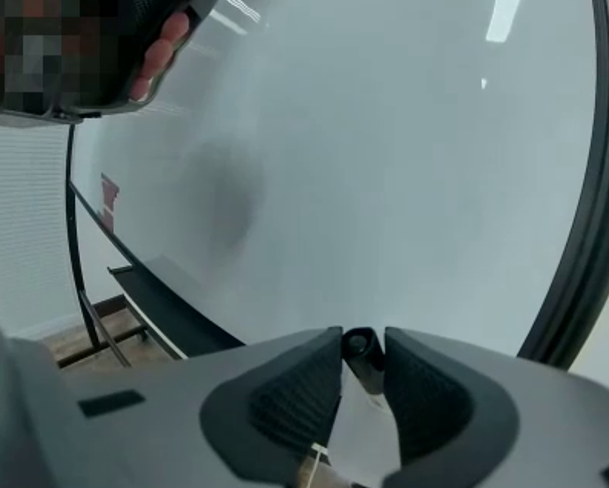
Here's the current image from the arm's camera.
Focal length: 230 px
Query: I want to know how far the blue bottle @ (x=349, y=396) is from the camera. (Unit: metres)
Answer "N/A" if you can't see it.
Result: N/A
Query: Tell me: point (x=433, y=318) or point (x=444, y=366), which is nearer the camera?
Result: point (x=444, y=366)
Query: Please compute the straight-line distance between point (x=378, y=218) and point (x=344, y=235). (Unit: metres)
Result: 0.029 m
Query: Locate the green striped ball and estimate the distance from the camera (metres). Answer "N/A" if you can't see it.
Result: N/A
